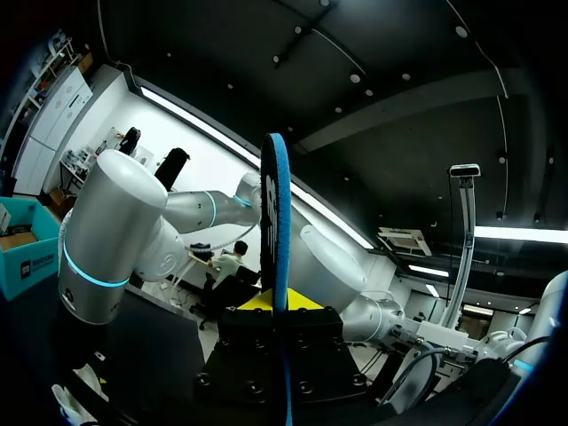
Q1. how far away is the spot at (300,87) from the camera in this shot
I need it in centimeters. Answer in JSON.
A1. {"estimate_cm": 209.6}

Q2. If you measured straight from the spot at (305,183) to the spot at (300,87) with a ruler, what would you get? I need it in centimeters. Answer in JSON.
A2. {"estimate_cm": 174.4}

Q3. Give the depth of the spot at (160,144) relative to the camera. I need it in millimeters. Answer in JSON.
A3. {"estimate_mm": 2534}

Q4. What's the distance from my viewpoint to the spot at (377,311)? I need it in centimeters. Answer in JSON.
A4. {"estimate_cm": 36.0}

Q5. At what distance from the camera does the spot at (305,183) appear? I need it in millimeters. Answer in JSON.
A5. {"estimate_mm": 3408}

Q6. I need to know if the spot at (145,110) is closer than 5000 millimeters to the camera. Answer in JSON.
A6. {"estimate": true}

